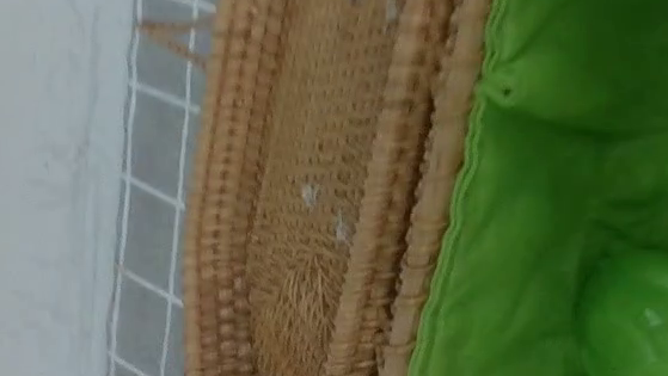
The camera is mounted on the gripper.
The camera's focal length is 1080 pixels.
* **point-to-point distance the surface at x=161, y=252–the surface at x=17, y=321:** 2.9 inches
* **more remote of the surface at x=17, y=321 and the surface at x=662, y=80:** The surface at x=17, y=321
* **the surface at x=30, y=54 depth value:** 20.1 inches
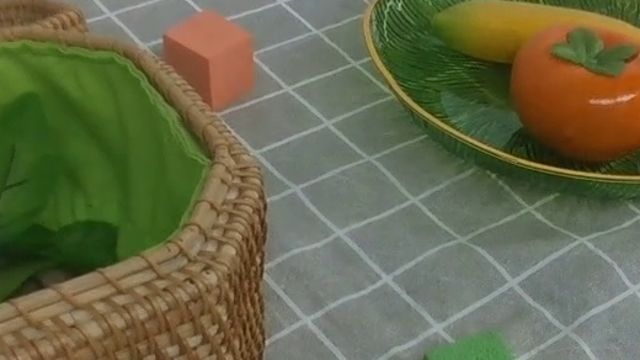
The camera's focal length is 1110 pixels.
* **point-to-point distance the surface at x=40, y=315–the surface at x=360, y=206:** 9.8 inches
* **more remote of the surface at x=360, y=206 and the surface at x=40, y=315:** The surface at x=360, y=206
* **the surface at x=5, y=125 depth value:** 18.8 inches
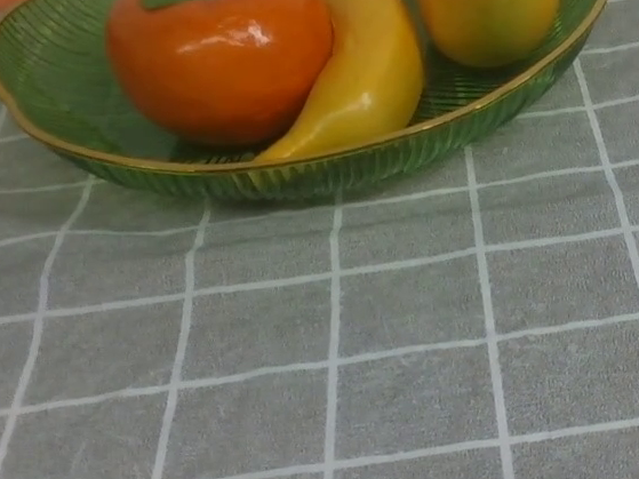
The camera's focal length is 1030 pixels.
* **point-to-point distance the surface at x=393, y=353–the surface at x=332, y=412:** 1.0 inches
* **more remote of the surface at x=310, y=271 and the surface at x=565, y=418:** The surface at x=310, y=271
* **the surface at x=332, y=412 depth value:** 11.6 inches
